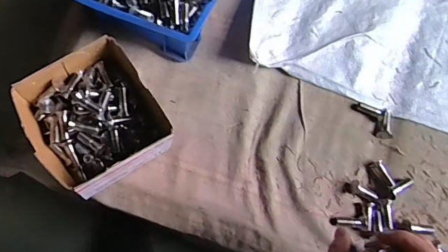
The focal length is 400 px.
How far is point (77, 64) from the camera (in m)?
0.443
